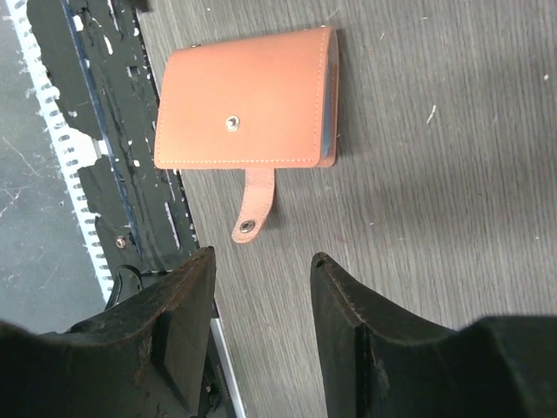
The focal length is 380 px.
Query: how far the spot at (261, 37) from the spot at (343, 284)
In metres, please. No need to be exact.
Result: roughly 0.16 meters
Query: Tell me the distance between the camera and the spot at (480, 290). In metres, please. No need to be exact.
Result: roughly 0.21 meters
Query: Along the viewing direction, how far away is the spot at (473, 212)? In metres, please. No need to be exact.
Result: roughly 0.20 meters
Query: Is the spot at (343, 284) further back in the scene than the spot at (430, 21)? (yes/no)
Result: no
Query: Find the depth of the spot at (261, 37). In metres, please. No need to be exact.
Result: roughly 0.21 meters
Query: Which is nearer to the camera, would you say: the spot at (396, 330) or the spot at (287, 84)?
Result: the spot at (396, 330)
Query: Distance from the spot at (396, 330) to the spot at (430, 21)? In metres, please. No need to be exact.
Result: roughly 0.18 meters
